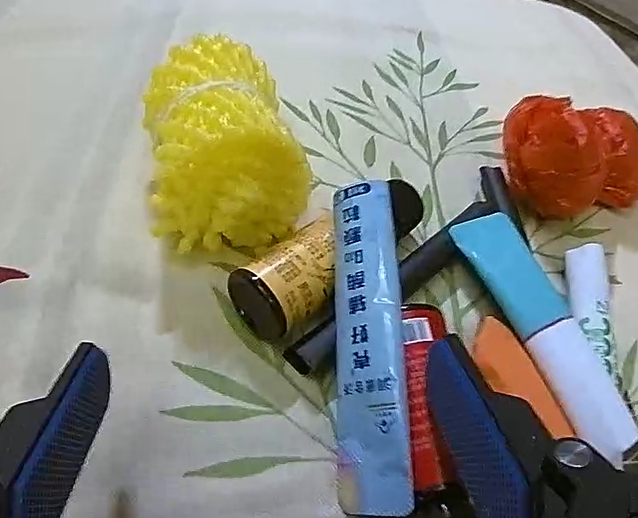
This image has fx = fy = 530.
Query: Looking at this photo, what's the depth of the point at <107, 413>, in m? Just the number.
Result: 0.134
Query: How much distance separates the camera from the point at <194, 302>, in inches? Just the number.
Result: 6.3
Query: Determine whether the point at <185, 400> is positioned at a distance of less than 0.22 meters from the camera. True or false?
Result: true
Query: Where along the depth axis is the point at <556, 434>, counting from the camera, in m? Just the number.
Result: 0.127
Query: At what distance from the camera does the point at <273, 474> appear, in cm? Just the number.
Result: 13.0
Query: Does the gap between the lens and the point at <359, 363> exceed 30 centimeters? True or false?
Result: false
